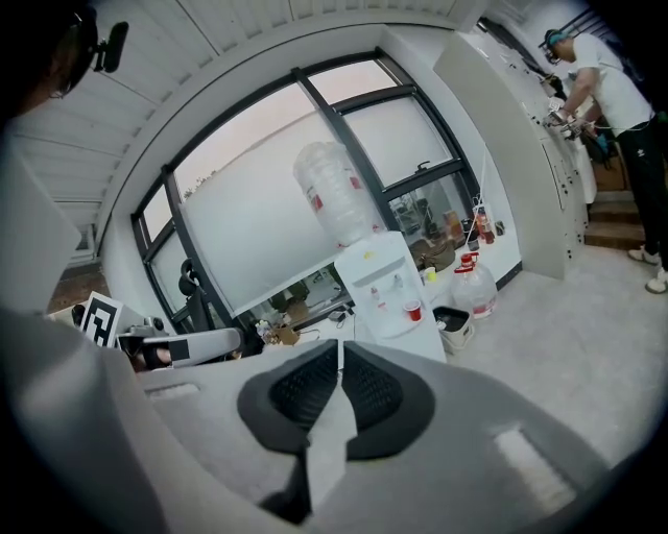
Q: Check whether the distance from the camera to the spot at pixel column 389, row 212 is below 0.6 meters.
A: no
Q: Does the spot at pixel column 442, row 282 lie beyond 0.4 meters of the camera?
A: yes
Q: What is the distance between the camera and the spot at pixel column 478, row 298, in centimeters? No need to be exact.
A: 70 centimeters
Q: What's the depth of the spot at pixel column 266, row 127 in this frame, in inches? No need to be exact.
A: 43 inches
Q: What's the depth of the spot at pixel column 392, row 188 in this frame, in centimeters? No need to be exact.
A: 113 centimeters
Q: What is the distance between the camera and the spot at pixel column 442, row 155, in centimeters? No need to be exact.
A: 111 centimeters
